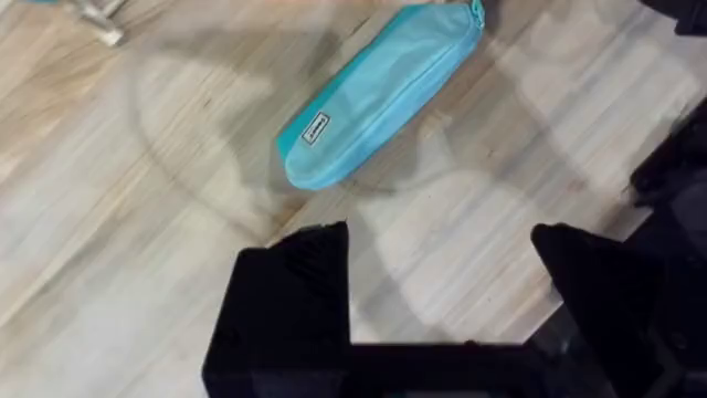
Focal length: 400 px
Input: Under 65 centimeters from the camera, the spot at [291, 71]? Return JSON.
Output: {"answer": true}
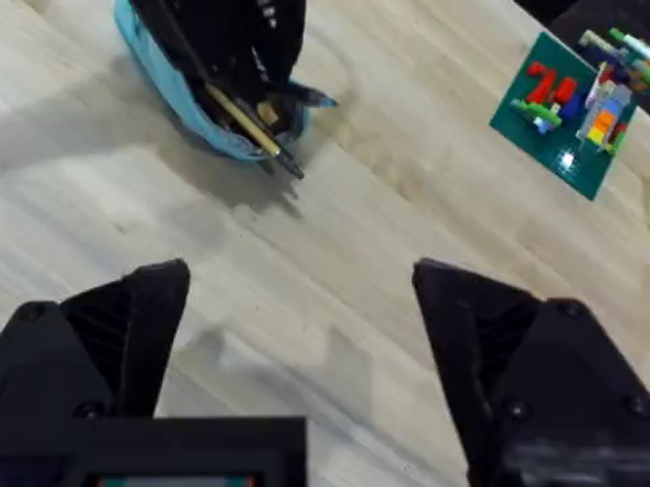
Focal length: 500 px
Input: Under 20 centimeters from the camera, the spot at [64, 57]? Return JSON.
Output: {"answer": false}
